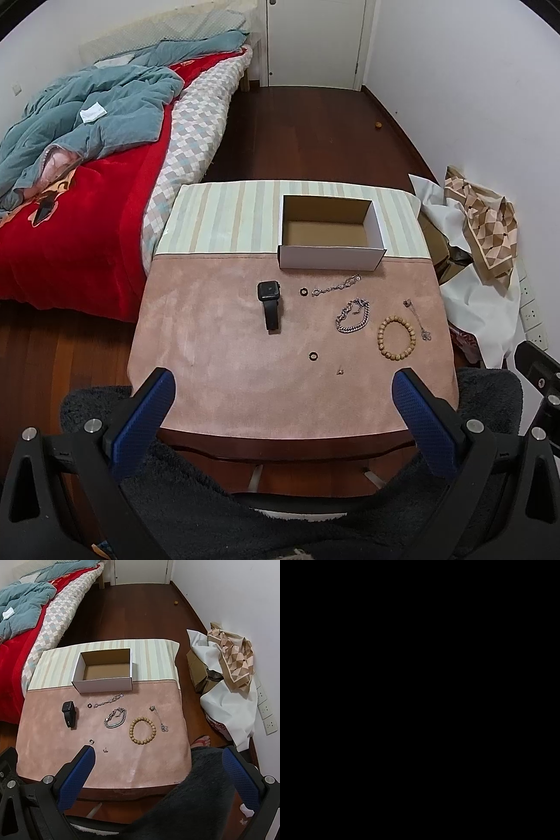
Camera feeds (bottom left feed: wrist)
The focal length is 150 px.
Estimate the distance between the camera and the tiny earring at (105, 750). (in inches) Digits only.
16
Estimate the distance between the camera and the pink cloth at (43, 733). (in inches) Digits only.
16
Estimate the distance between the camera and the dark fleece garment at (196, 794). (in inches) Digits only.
11
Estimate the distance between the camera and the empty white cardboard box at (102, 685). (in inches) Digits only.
18
